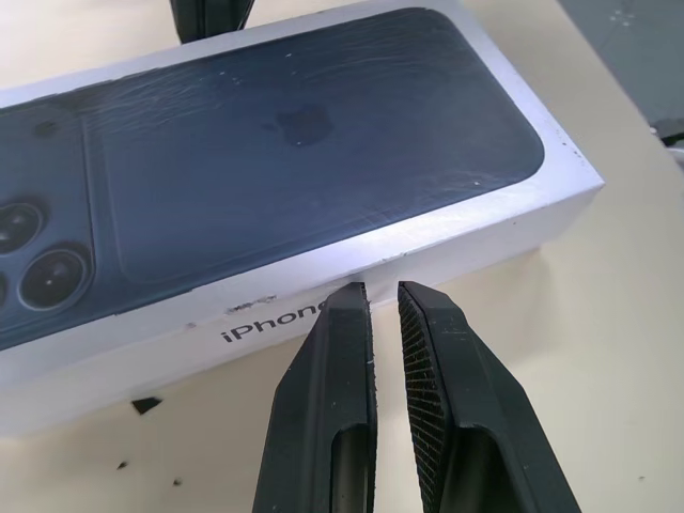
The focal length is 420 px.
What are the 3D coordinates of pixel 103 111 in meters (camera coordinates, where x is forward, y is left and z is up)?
(0.121, 0.070, 0.043)

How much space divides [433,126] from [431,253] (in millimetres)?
38

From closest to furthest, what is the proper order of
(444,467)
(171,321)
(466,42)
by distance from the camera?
1. (444,467)
2. (171,321)
3. (466,42)

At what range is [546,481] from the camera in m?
0.055

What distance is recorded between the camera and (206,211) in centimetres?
10.5

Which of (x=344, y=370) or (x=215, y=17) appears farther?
(x=215, y=17)

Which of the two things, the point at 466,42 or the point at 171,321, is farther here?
the point at 466,42

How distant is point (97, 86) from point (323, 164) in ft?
0.248

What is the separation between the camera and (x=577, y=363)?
13.3 cm

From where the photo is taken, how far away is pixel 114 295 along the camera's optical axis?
9.5 cm

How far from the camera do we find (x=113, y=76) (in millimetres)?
128

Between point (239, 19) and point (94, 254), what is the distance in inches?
3.69

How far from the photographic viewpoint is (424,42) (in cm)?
13.0

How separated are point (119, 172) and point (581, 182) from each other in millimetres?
123

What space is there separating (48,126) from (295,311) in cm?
9.0

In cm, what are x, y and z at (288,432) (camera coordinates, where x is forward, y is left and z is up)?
(6.0, 0.8, -2.5)

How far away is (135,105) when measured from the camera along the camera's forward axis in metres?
0.121

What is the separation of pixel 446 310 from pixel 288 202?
0.156 ft

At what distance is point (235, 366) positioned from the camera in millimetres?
126

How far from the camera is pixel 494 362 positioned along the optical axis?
0.231 ft

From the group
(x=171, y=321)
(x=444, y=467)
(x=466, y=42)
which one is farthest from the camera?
(x=466, y=42)

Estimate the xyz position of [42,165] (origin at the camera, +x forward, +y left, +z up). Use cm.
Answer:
(11.3, 8.2, 2.5)

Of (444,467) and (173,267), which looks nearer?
(444,467)
